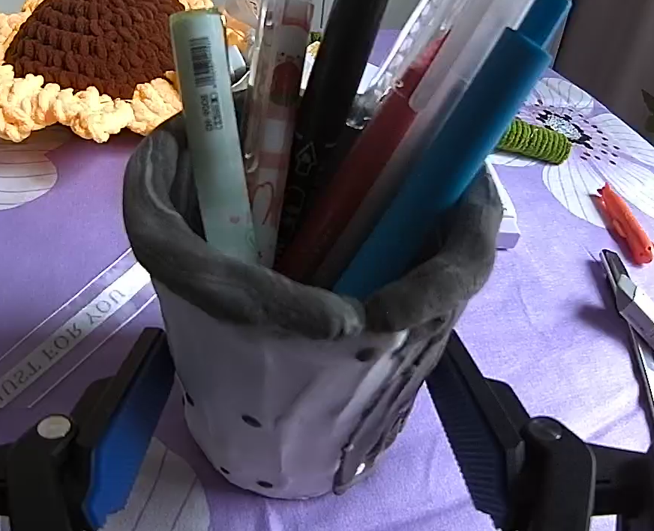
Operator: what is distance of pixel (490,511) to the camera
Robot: That's 7 centimetres.
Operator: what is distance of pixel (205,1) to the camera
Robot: That's 30 centimetres.
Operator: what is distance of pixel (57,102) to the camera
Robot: That's 19 centimetres.
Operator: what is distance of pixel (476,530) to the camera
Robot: That's 12 centimetres.
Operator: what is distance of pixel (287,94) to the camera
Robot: That's 9 centimetres.
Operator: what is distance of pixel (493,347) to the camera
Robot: That's 18 centimetres.
